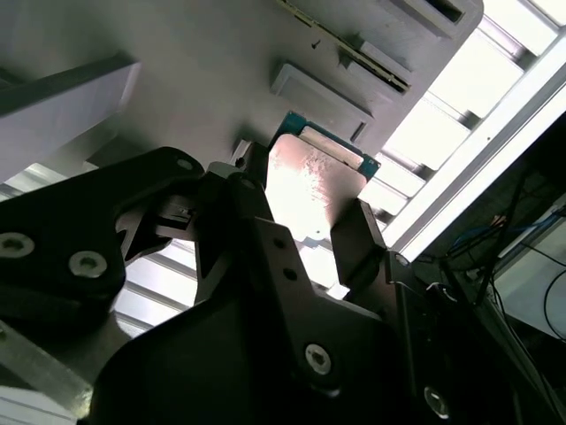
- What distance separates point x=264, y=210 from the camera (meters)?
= 0.106
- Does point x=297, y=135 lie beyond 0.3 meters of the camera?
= no
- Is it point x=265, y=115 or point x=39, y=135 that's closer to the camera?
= point x=39, y=135
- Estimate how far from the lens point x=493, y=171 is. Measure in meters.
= 0.222
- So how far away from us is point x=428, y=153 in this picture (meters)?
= 0.218
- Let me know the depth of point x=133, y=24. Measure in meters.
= 0.180
